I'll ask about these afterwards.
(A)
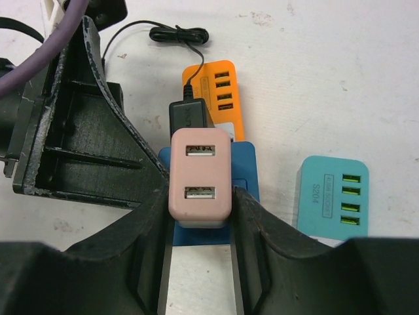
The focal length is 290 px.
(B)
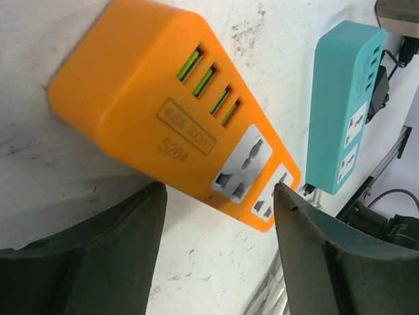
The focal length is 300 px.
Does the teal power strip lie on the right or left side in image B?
right
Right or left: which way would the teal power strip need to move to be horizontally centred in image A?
left
